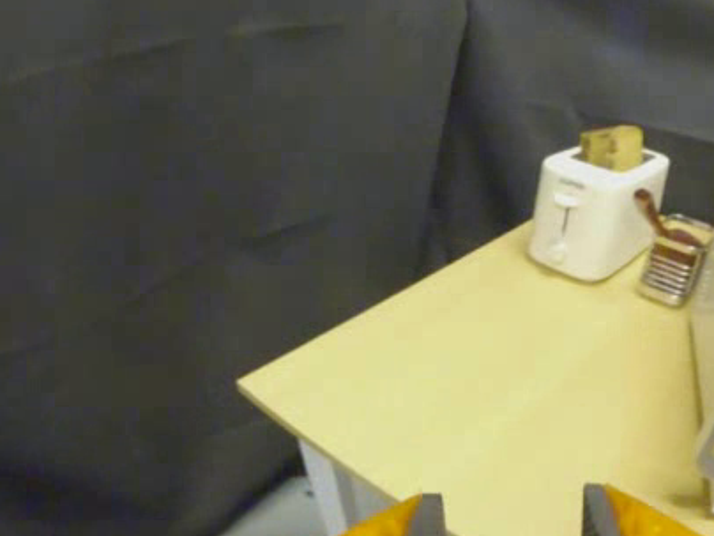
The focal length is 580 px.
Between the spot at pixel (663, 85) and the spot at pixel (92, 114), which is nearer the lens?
It's the spot at pixel (92, 114).
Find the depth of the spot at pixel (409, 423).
Depth: 52.3 cm.
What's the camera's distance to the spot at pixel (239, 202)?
Somewhere near 86.7 cm.
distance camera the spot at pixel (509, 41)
It's about 105.3 cm away.
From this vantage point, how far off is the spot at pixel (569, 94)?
Close to 103.3 cm.
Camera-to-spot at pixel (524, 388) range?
Depth: 55.9 cm.
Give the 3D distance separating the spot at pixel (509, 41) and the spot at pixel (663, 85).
Roughly 33.6 cm.
